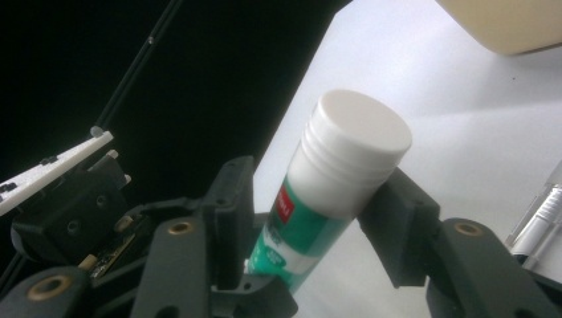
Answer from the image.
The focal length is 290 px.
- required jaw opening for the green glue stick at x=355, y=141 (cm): 2
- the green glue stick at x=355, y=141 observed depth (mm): 66
